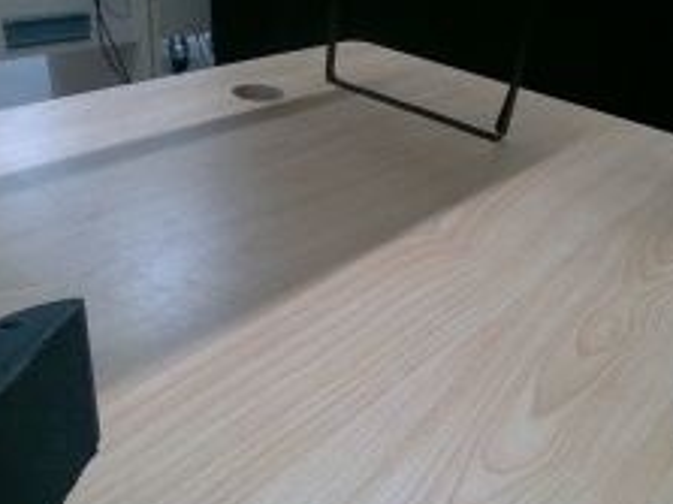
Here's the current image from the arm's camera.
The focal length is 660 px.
The Euclidean distance from the surface at x=318, y=209 to the surface at x=553, y=463 measures 0.26 m.
Between the surface at x=55, y=140 and the surface at x=553, y=463, the one closer to the camera is the surface at x=553, y=463.
The surface at x=224, y=43 lies at a distance from the surface at x=478, y=25 of about 0.74 m.
Between the surface at x=55, y=140 and the surface at x=599, y=188, the distance is 0.46 m.
The surface at x=599, y=188 is at a depth of 0.56 m.
